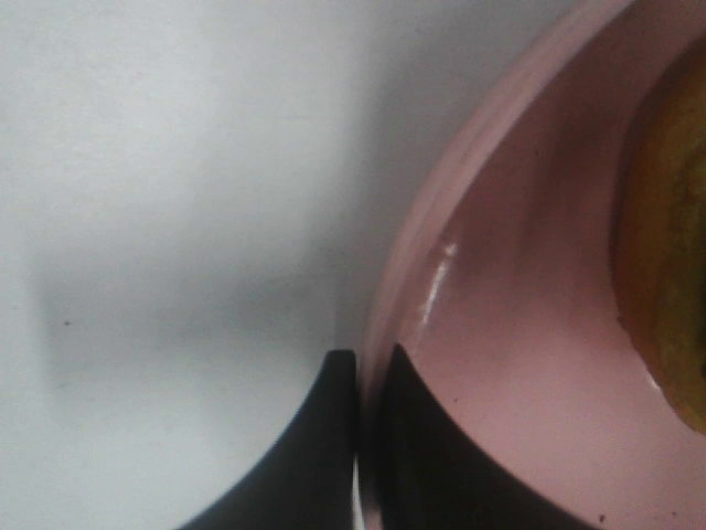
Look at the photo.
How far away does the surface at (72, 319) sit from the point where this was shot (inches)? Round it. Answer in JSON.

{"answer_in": 5}

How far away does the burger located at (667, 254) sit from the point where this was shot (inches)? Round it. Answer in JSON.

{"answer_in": 5}

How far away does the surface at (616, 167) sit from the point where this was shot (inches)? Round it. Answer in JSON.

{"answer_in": 5}

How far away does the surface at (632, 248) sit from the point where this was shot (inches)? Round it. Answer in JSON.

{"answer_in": 5}

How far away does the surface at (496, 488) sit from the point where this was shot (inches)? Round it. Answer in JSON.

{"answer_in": 3}

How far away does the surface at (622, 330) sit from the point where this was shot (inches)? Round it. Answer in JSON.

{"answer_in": 5}

